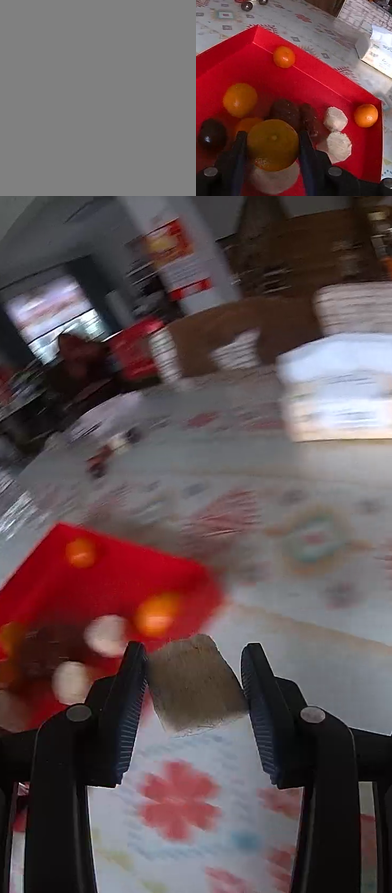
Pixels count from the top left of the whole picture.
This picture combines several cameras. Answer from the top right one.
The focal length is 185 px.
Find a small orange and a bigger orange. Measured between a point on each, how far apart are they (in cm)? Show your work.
Small orange: pixel (284, 56), depth ~ 25.9 cm
Bigger orange: pixel (240, 99), depth ~ 17.2 cm
Offset across the image ~ 7.2 cm
Depth offset = 25.9 - 17.2 = 8.7 cm
Straight-line distance = sqrt(offset across the image**2 + depth offset**2) = sqrt(7.2**2 + 8.7**2) = 11.3 cm
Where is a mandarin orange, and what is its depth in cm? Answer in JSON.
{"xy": [273, 145], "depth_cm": 10.6}
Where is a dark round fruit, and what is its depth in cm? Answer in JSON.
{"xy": [211, 134], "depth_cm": 14.1}
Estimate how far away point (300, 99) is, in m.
0.240
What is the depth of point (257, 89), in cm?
22.7
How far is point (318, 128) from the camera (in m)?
0.185
